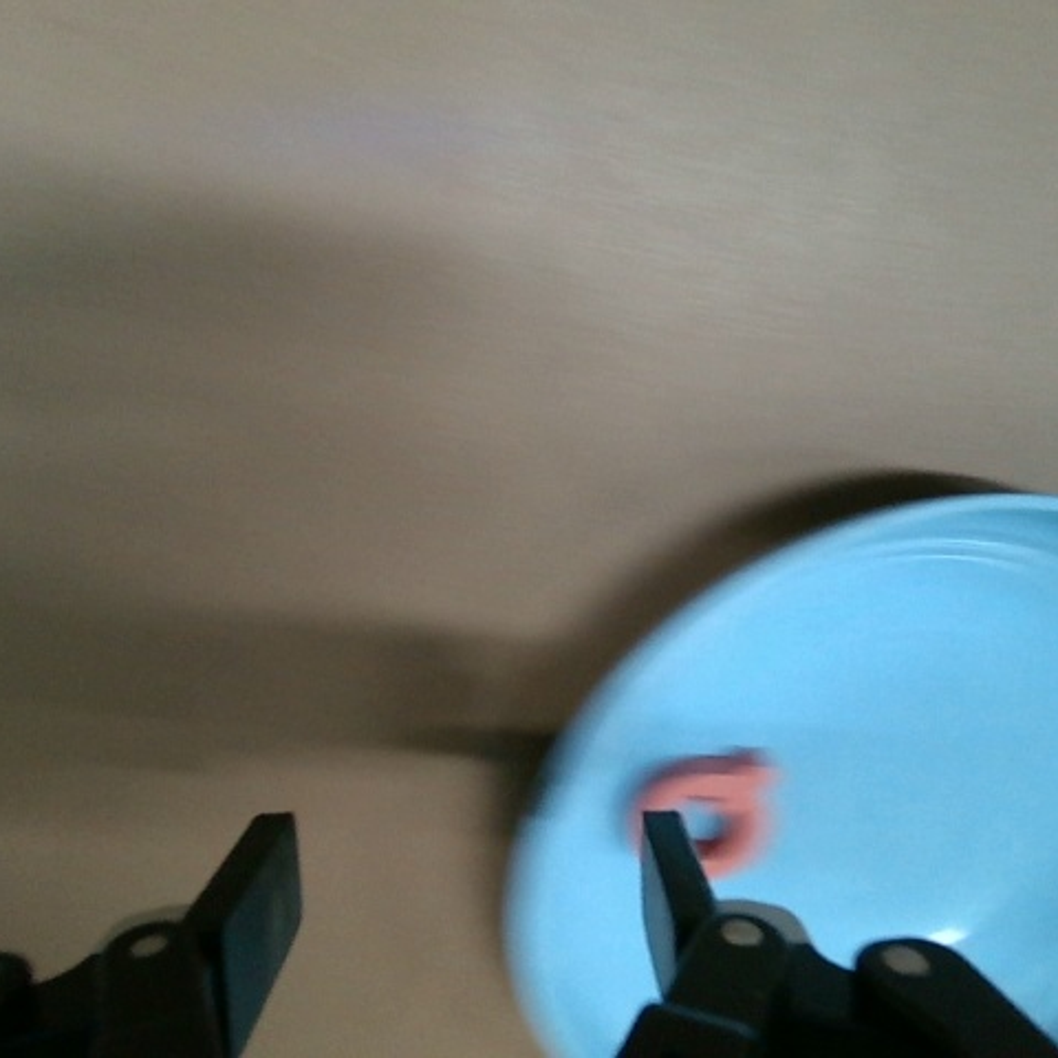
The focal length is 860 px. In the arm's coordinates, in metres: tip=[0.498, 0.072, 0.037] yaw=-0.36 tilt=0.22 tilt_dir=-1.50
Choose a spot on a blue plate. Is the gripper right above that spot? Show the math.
Blue plate: at (977, 684)
Where the gripper would land: (461, 731)
Offset right in the image ≈ 0.128 m
Offset up in the image ≈ 0.006 m
Image right, in the arm's axes = (cos(yaw), sin(yaw)) = (cos(-0.36), sin(-0.36)) = (0.936, -0.352)
Image up, in the arm's axes = (-sin(yaw), cos(yaw)) = (0.352, 0.936)
Move = offset right × image right + offset up × image up = 0.128 × (0.936, -0.352) + 0.006 × (0.352, 0.936) = (0.122, -0.039) m
Target = tip + move = (0.498, 0.072) + (0.122, -0.039) = (0.620, 0.033) m
Length of the move = √(0.122² + (-0.039)²) = 0.128 m
Lined up (within 0.02 m)? 0.128 ≥ 0.02, so no
